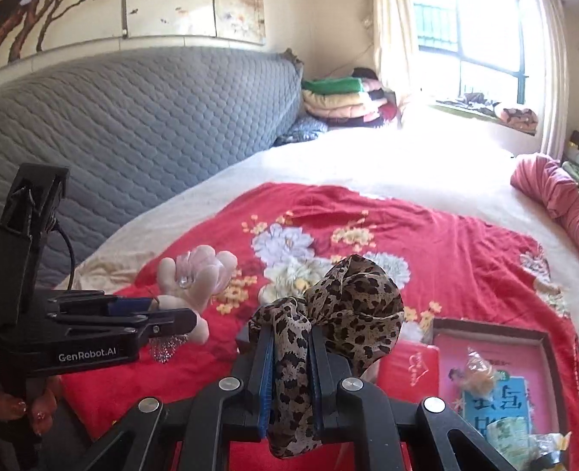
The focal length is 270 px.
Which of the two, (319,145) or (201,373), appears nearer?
(201,373)

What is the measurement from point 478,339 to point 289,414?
353mm

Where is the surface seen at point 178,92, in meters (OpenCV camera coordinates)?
(-0.413, -0.549, 0.833)

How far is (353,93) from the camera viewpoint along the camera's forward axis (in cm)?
169.3

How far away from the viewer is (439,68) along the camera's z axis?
8.202ft

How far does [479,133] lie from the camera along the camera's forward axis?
7.019 ft

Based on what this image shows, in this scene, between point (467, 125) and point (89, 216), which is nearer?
point (89, 216)

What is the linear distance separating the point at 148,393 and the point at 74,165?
24.34 inches

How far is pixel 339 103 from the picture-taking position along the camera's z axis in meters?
1.738

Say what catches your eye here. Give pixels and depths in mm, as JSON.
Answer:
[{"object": "leopard-print scarf", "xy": [350, 305], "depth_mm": 132}]

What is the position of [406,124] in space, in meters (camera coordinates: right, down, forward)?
(1.127, -1.113, 2.261)

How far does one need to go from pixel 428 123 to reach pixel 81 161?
9.440 feet

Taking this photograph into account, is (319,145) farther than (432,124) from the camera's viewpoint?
No

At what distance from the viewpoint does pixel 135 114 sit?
2.253 ft

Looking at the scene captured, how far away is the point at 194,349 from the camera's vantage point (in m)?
0.339

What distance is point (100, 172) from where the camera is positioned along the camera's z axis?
603 millimetres

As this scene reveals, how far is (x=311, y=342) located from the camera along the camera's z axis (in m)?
0.104

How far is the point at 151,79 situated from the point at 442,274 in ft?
3.361
